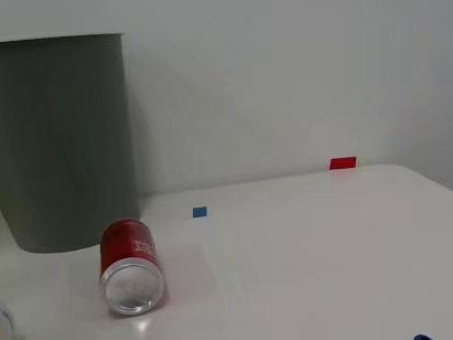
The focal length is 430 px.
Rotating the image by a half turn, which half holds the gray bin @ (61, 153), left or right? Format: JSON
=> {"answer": "right"}
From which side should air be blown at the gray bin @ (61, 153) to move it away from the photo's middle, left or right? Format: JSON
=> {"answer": "right"}
